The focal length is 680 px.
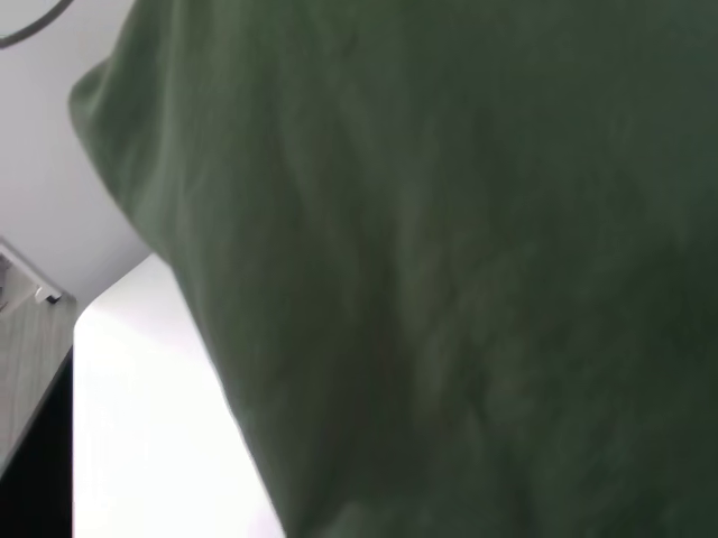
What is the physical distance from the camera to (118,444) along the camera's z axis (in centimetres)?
46.0

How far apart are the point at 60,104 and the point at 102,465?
34.0 cm

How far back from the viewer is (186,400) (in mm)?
450

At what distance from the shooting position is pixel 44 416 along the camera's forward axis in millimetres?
582

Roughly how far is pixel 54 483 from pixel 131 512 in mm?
219

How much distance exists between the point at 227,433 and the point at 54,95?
15.13 inches

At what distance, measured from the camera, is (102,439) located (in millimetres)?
477

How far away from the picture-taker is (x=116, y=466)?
44.2 cm

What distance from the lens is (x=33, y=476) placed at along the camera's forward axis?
56.5 centimetres

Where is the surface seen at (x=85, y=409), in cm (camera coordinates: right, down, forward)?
(-21.3, 10.4, 52.2)

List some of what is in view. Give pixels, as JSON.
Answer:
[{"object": "shirt", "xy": [448, 257]}]

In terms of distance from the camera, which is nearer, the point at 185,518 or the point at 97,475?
the point at 185,518

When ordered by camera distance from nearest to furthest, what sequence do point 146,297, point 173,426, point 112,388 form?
point 173,426
point 112,388
point 146,297

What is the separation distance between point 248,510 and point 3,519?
12.30 inches

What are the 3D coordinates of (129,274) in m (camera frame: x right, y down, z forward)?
(-0.233, 0.001, 0.675)

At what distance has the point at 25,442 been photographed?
22.45 inches

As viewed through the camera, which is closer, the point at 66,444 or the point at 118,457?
the point at 118,457

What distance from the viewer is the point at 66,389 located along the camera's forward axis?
0.593 meters
